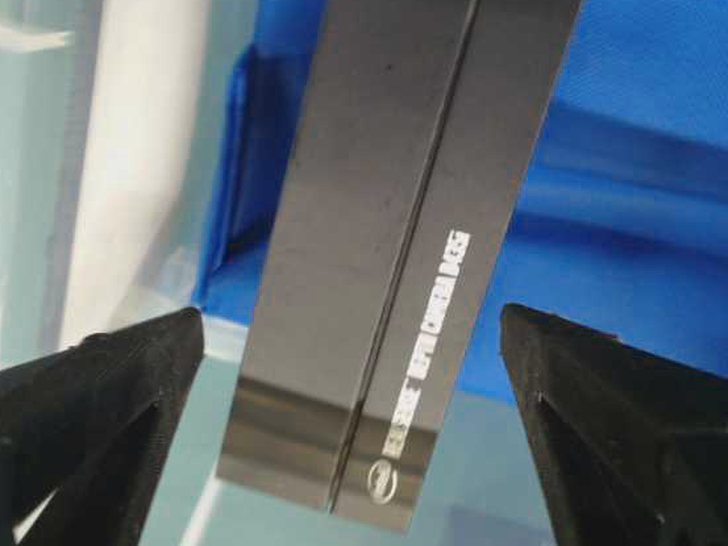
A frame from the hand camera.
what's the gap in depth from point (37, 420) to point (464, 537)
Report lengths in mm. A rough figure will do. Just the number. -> 252
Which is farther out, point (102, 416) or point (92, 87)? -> point (92, 87)
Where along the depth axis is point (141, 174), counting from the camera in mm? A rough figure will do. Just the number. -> 212
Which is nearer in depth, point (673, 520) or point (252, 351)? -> point (673, 520)
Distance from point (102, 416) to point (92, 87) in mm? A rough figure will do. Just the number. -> 87
